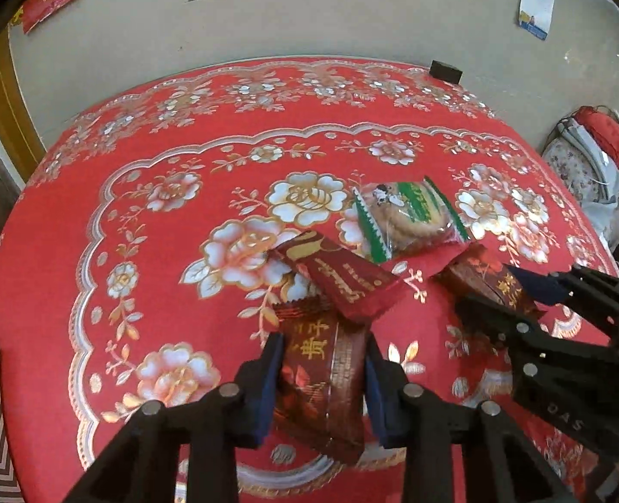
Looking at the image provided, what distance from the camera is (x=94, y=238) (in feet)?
0.531

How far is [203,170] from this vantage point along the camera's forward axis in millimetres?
205

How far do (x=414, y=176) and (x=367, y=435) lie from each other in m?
0.205

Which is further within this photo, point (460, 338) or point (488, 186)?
point (488, 186)

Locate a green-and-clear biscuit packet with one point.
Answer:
(410, 218)

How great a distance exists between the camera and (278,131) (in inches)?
9.52

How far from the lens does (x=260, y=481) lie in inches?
3.49

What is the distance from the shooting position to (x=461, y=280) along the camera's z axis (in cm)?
13.8

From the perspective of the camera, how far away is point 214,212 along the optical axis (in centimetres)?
17.9

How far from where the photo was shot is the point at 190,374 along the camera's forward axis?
0.383ft

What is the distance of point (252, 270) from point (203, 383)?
71 mm

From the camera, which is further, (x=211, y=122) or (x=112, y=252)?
(x=211, y=122)

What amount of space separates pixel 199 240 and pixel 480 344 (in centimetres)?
19.3

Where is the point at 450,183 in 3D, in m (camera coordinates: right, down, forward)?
(0.130, -0.066, 0.216)

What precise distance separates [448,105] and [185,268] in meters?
0.430

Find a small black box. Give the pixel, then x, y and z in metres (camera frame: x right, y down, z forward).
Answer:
(447, 70), at (0.288, -0.398, 0.414)

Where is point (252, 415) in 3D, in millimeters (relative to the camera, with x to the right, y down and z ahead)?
(-18, 48, 66)

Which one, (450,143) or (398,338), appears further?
(450,143)

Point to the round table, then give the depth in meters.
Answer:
(108, 242), 0.160 meters

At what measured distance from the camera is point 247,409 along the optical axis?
6.8cm
